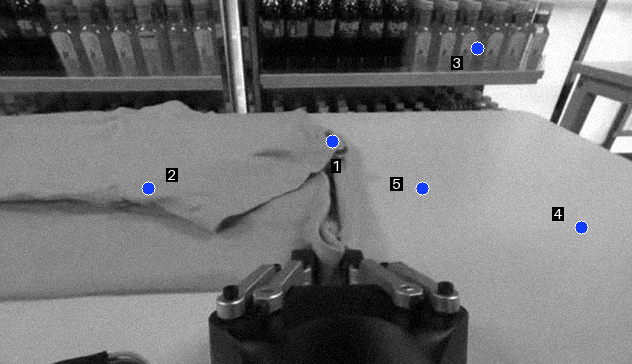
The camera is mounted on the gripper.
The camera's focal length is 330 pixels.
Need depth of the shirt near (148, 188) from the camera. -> 29.3 cm
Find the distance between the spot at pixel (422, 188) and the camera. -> 32.8 cm
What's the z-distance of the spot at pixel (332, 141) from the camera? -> 38.6 cm
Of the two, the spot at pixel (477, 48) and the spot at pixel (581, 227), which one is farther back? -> the spot at pixel (477, 48)
